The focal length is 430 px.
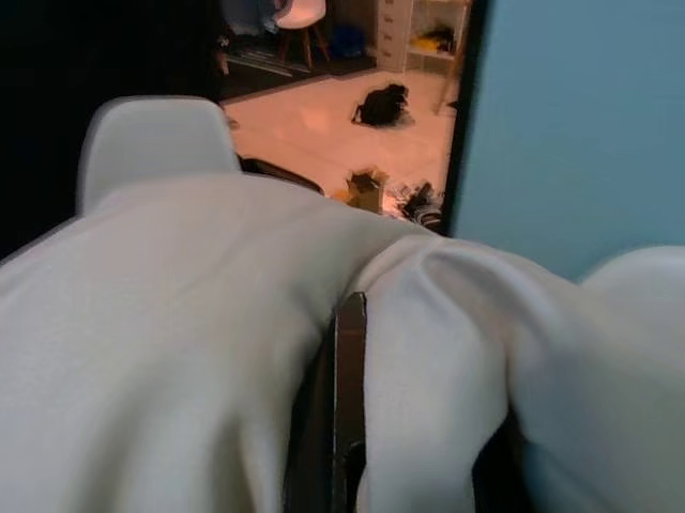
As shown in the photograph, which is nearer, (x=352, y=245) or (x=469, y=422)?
(x=469, y=422)

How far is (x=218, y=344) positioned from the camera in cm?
6.9

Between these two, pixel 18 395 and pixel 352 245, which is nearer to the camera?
pixel 18 395

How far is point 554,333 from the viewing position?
6.5 centimetres

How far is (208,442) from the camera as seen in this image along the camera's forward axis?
61mm

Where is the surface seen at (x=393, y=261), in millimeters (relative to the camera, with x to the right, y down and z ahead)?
(10, 2, 91)

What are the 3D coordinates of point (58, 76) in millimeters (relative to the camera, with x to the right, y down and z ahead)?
(-551, -338, 850)

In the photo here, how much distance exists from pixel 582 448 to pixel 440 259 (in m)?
0.036

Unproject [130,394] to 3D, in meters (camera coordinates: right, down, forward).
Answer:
(-0.031, 0.021, 0.063)

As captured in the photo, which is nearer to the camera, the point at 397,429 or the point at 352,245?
the point at 397,429

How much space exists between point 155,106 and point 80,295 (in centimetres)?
81.2

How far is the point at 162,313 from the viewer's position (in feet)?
0.233

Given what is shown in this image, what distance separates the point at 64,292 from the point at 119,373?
0.021 metres

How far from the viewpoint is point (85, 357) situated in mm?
66

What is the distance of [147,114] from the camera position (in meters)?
0.784

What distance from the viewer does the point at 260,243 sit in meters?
0.093

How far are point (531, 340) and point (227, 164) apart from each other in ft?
2.731

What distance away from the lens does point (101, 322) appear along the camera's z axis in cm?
7.0

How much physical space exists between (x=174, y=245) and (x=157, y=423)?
0.121ft

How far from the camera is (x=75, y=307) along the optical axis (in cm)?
7.2

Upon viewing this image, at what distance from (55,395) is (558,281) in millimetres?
80
